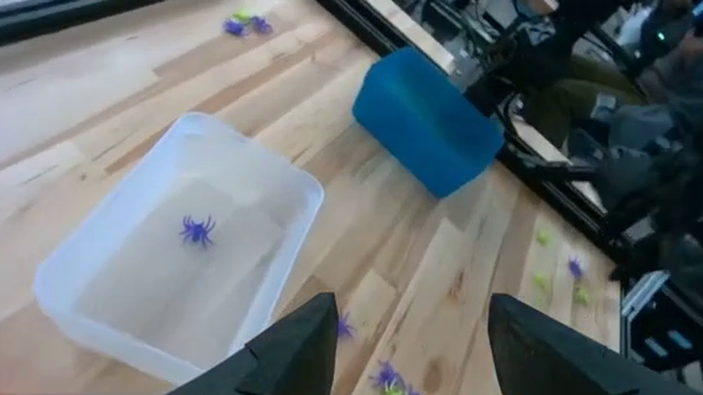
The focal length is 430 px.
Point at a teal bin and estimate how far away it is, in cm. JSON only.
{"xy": [424, 132], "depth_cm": 50.5}
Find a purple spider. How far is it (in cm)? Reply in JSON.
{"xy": [195, 230], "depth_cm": 35.6}
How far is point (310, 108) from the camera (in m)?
0.513
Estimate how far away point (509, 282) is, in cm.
54.3
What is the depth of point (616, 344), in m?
0.596
